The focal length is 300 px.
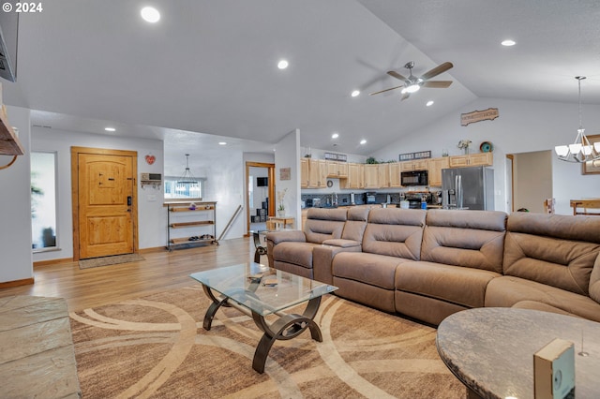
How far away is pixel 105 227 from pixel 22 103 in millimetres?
2630

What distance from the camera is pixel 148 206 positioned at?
6445mm

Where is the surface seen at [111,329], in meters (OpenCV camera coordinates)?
(-1.69, 1.16, 2.67)

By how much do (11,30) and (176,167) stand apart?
30.9 ft

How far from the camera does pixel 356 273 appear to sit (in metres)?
3.13

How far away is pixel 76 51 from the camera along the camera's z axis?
3.43 metres

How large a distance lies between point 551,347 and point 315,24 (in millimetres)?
4078

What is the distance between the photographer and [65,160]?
18.2 ft

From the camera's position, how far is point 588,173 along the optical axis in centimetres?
568

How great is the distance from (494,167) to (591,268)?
5701 mm

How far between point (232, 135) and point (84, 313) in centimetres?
412

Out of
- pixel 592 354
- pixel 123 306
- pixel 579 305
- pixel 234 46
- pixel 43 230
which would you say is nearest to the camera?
pixel 592 354

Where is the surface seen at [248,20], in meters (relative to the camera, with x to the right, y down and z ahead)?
(-0.59, -2.09, 3.48)

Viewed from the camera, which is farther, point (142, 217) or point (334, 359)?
point (142, 217)

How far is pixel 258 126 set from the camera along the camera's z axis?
20.0ft

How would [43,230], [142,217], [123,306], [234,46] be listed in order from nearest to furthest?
[123,306] < [234,46] < [43,230] < [142,217]

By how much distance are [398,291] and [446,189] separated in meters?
5.20

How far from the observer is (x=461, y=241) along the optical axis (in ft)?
9.58

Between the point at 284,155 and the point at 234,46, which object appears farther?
the point at 284,155

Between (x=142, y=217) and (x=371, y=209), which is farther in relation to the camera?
(x=142, y=217)

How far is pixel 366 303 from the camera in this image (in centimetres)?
308

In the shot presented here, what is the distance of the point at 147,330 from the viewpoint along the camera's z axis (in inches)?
104

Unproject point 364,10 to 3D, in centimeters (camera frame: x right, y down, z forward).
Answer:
(80, -236, 374)
